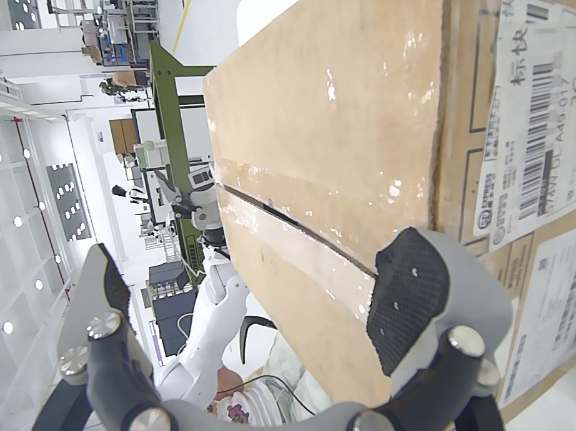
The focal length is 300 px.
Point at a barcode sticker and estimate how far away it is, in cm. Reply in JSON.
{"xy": [568, 74], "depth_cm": 9.5}
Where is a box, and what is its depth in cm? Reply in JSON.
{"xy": [368, 124], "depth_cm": 10.5}
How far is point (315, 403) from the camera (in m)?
0.72
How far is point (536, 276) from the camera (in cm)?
12.3
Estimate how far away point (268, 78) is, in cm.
16.9
